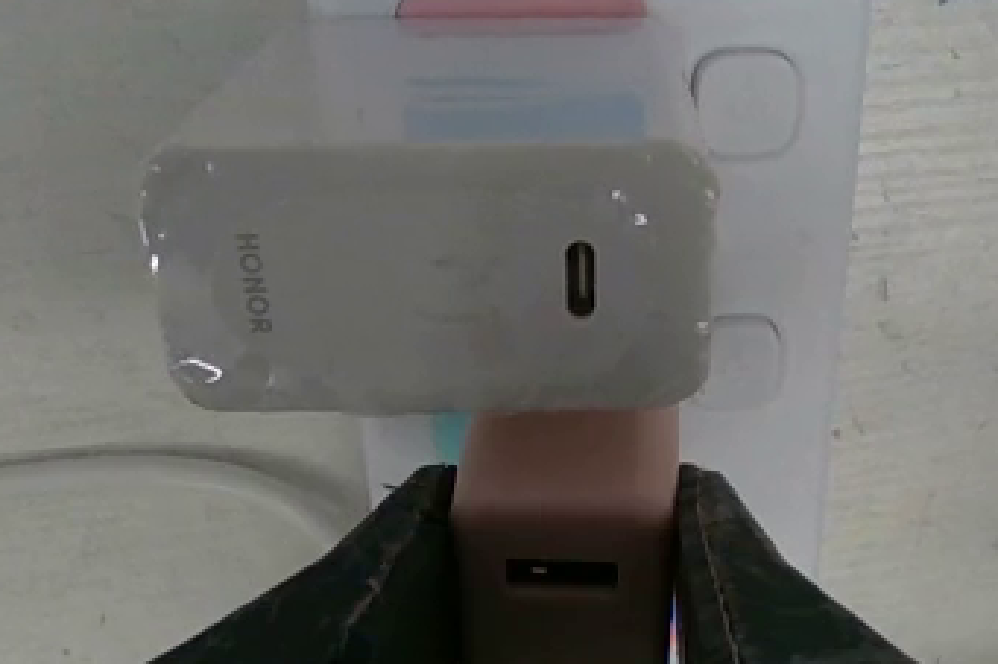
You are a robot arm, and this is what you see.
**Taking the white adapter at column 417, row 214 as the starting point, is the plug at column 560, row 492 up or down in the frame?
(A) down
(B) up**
(A)

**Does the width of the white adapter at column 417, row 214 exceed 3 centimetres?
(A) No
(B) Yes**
(B)

